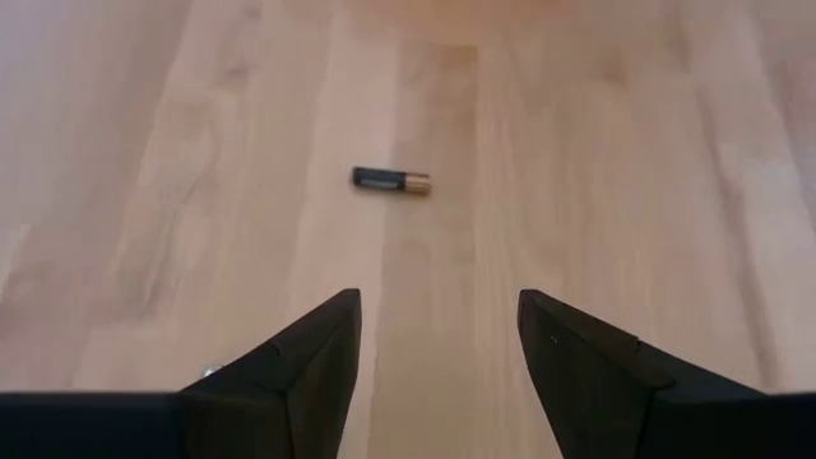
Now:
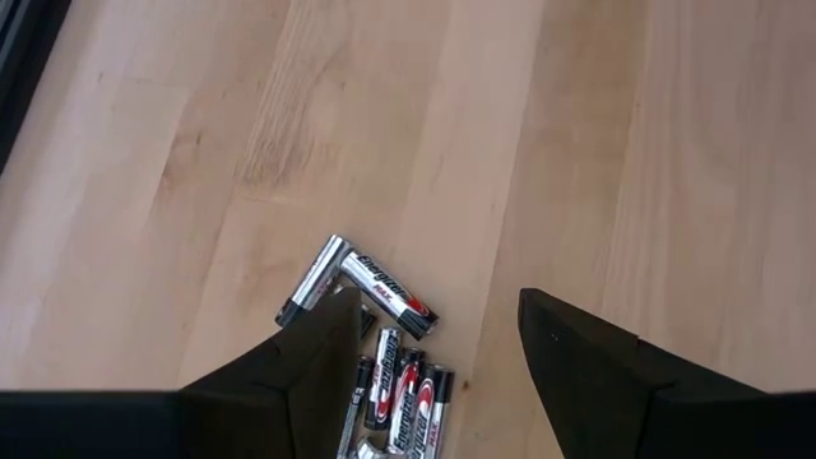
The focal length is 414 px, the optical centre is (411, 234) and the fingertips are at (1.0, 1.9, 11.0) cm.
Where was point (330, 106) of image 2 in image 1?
[197, 233]
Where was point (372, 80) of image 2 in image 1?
[240, 206]
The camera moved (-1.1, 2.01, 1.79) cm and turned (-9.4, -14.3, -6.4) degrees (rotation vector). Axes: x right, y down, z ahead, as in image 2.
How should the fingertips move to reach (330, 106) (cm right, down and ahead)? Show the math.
In image 1: (197, 233)
Lens distortion: small
Corrected for the turn = (197, 233) rotated by (9.4, 14.3, 6.4) degrees = (318, 151)
Parallax in y = 151 − 106 = 45 px
Pixels from centre = 151 − 234 = -83 px
Depth = (focal length × move down − pixels from centre × move ahead) ÷ parallax = (414 × 2.01 − (-83) × 1.79) ÷ 45 = (832.14 − (-148.57)) ÷ 45 = 980.71 ÷ 45 = 21.8 cm
Right of the camera = (x − centre x) × depth ÷ focal length = (330 − 411) × 21.8 ÷ 414 = -4.3 cm
Down from the camera = (y − centre y) × depth ÷ focal length = (106 − 234) × 21.8 ÷ 414 = -6.7 cm
Offset = (right, down, depth) − fingertips = (-4.3, -6.7, 21.8) − (1.0, 1.9, 11.0) = (-5.3, -8.6, 10.8) cm
Is that point where the fingertips would close? no
